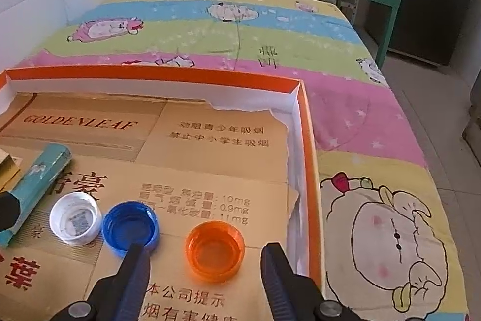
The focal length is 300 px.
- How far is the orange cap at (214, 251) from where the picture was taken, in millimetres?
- 157 millimetres
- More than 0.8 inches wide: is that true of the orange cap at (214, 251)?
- yep
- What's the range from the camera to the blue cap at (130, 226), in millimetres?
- 162 millimetres
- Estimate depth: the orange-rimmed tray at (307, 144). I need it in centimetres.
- 18.4 centimetres
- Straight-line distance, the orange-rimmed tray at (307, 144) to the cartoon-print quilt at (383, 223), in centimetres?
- 7.5 centimetres
